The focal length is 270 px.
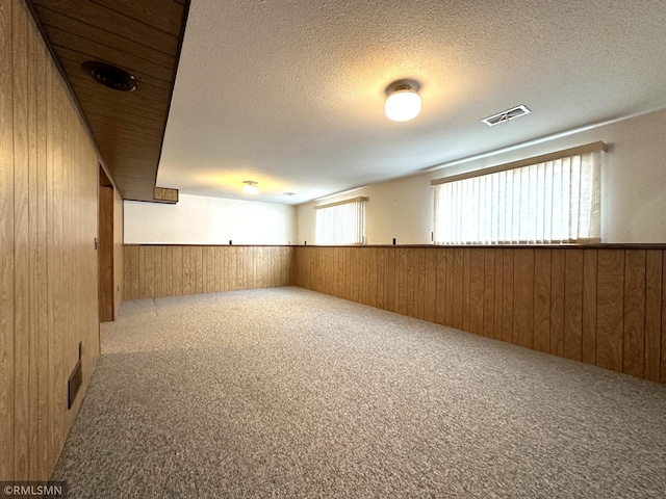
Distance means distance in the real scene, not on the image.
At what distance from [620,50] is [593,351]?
2.17 m

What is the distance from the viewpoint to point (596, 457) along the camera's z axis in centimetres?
119

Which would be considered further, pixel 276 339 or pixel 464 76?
pixel 276 339

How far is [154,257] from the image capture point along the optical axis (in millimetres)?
5059

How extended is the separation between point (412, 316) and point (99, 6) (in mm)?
3806

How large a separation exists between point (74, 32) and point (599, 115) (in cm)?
349

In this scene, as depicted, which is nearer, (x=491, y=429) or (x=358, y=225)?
(x=491, y=429)

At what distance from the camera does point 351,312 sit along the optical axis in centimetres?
393

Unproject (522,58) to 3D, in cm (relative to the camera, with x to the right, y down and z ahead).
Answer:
(111, -112, 155)

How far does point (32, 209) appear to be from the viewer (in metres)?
0.99

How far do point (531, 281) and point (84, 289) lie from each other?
12.0 feet

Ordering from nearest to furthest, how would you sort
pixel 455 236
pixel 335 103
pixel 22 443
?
1. pixel 22 443
2. pixel 335 103
3. pixel 455 236

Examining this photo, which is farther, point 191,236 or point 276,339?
point 191,236

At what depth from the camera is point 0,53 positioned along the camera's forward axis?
0.76 m

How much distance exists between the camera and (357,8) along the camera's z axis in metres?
1.24

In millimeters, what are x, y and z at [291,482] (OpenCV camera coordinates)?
(-163, 926, 1052)

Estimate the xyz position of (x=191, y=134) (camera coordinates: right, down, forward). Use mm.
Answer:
(-1399, -1141, 2635)

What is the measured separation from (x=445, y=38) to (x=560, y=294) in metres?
2.33

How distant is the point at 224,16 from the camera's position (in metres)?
1.27

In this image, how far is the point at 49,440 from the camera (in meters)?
1.07

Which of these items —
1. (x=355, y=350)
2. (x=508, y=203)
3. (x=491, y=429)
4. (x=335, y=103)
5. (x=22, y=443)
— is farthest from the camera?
(x=508, y=203)

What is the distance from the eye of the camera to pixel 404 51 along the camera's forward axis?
1503 mm

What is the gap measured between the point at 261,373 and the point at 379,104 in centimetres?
225
